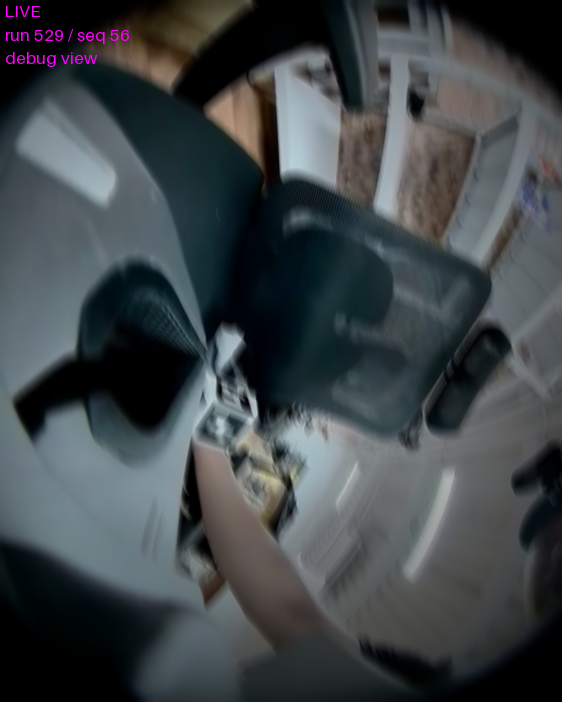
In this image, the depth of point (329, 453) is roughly 439.0 cm.
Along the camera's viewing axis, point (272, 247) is 27.4 cm out.
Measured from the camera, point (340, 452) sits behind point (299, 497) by 64.3 cm.
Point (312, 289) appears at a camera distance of 28.8 cm.
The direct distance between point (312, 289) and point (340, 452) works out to 546.1 cm.
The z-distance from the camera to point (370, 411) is 39.5 cm.
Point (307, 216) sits 23.4 cm from the camera.
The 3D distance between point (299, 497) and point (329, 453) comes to 155.6 cm.
